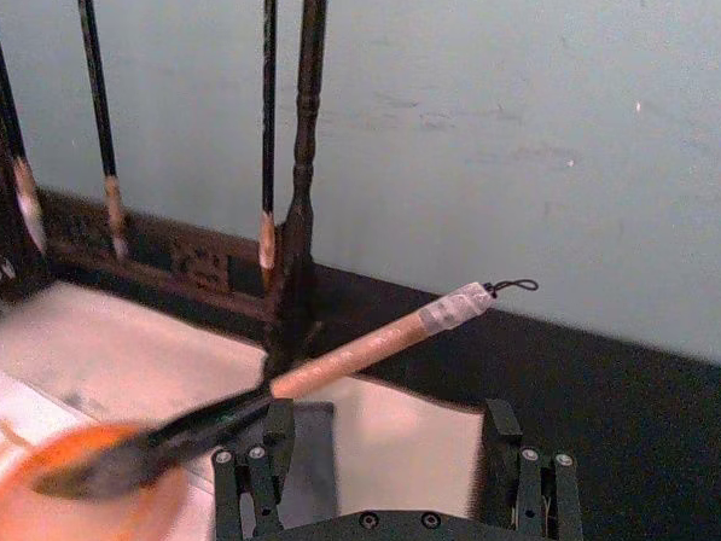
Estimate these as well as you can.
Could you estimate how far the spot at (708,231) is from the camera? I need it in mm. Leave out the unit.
387

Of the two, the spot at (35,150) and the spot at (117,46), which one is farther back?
spot at (35,150)

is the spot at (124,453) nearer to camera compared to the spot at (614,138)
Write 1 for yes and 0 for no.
1

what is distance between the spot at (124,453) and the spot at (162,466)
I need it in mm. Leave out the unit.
22

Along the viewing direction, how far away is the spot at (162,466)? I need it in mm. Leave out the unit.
257

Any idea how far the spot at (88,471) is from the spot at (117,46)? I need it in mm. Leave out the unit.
433

